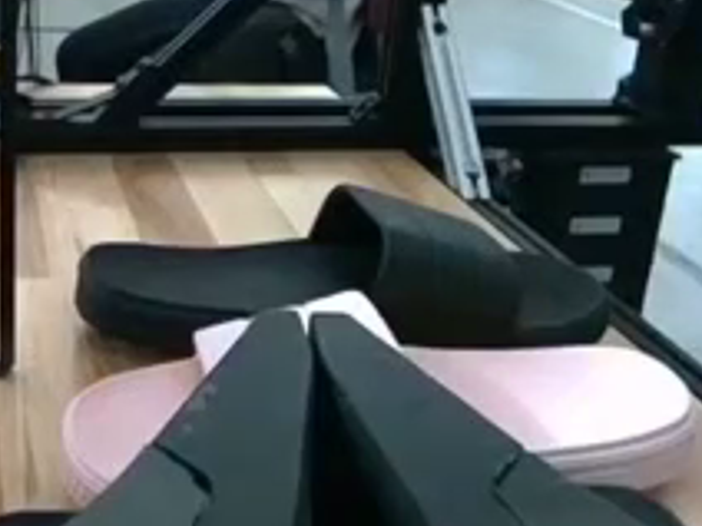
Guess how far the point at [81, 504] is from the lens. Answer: 0.371 metres.
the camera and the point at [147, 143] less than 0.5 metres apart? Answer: No.
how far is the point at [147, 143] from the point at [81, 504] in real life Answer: 0.435 metres.
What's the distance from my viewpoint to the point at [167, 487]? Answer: 0.068 metres.
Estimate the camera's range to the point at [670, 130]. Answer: 0.912 metres.
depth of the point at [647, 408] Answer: 0.438 metres.
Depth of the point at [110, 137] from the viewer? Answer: 0.759 metres.
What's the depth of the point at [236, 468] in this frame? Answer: 0.071 metres.
